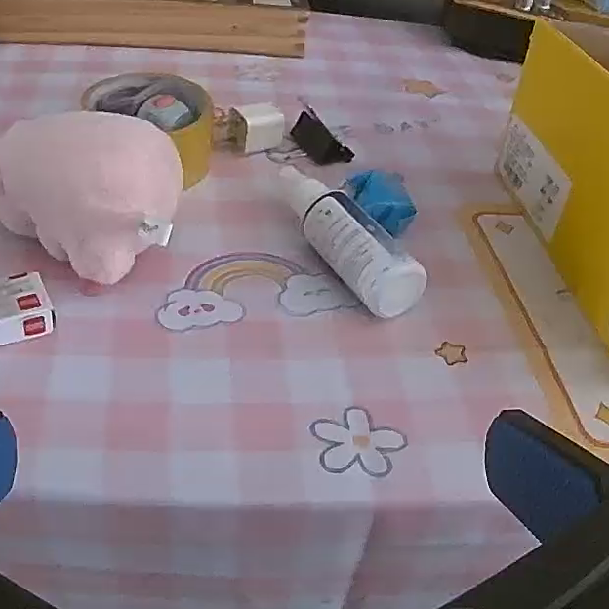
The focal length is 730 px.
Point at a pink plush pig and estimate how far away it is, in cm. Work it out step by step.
Pixel: (84, 193)
Edge pixels: (41, 246), (129, 117)
Size in the image = √((129 − 41)² + (246 − 117)²) = 156 px
Actual size ≈ 7.6 cm
Distance = focal length × actual size / size in the image = 730 × 7.6 / 156 = 35.6 cm
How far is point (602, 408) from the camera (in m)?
0.315
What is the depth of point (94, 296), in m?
0.351
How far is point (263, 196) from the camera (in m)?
0.437
